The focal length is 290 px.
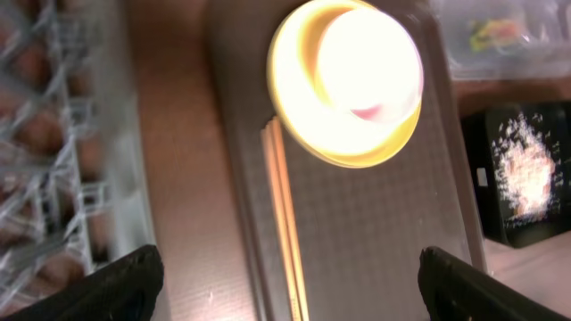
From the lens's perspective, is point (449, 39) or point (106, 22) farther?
point (449, 39)

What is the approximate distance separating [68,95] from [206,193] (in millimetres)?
134

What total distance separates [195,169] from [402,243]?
24.8 cm

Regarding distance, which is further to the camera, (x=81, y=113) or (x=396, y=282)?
(x=396, y=282)

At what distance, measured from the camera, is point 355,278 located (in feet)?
1.026

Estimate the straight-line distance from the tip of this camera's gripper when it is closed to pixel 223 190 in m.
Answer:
0.184

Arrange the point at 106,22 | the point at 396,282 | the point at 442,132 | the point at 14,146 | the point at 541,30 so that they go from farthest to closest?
the point at 541,30, the point at 442,132, the point at 396,282, the point at 106,22, the point at 14,146

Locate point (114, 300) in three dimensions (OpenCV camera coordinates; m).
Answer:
(-0.045, 0.036, 0.074)

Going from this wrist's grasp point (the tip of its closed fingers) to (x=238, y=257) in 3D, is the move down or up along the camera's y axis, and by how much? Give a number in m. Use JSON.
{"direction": "down", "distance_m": 0.055}

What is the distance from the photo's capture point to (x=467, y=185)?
372 mm

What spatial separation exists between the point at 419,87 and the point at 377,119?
5.3 cm

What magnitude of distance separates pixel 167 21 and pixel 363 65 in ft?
0.648

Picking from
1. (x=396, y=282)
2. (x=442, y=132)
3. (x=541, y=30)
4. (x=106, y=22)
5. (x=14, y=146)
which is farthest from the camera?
(x=541, y=30)

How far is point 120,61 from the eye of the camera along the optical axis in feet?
0.807

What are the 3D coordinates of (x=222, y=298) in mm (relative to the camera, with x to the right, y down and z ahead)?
(-59, 124, 261)

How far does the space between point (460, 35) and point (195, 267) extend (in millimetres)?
427

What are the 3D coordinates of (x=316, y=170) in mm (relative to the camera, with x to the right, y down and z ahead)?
(30, 10, 306)

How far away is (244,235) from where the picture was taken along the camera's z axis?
27.2cm

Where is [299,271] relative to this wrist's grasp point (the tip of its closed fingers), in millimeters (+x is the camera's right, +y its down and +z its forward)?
(13, 76, 193)

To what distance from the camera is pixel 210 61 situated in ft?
0.900

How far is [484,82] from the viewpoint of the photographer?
0.419 metres

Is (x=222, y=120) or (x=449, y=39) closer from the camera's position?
(x=222, y=120)

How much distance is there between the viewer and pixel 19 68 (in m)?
0.219

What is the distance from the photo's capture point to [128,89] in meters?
0.246

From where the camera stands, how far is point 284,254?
28.3 cm

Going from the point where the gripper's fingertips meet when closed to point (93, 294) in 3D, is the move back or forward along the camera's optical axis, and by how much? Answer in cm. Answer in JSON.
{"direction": "back", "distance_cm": 2.9}

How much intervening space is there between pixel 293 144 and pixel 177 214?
129 millimetres
